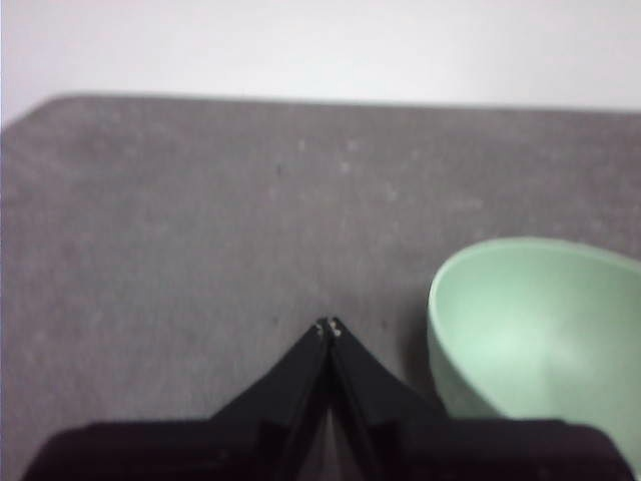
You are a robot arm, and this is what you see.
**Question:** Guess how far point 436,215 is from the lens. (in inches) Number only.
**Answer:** 17.5

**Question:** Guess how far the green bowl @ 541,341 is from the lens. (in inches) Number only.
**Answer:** 10.9

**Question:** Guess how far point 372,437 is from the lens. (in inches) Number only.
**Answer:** 2.8

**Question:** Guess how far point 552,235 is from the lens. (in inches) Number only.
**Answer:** 16.7

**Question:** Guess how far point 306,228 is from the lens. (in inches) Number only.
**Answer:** 16.2

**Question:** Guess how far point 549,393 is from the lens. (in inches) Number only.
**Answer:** 10.2

